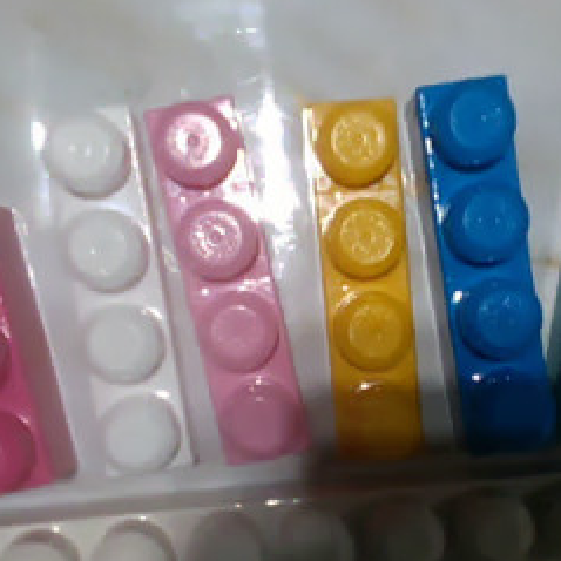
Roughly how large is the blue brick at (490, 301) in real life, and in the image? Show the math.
Physical span ≈ 12.1 cm
Edge pixels: (461, 83), (511, 451)
Span in pixels = sqrt((511 - 461)^2 + (451 - 83)^2) = 371 px
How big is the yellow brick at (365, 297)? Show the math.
Physical span ≈ 12.2 cm
Edge pixels: (349, 101), (379, 459)
Span in pixels = sqrt((379 - 349)^2 + (459 - 101)^2) = 359 px
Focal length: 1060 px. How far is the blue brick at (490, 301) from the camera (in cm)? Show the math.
Distance from the camera = focal length * physical span / span in pixels = 1060 * 12.1 / 371 = 34.6 cm
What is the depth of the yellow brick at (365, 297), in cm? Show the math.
Distance from the camera = focal length * physical span / span in pixels = 1060 * 12.2 / 359 = 36.0 cm
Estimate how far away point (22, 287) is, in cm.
36.8
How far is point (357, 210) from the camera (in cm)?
35.8
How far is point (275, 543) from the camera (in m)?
0.375
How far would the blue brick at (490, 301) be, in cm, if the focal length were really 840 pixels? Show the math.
Distance from the camera = focal length * physical span / span in pixels = 840 * 12.1 / 371 = 27.4 cm
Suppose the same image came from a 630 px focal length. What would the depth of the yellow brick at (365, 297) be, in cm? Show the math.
Distance from the camera = focal length * physical span / span in pixels = 630 * 12.2 / 359 = 21.4 cm
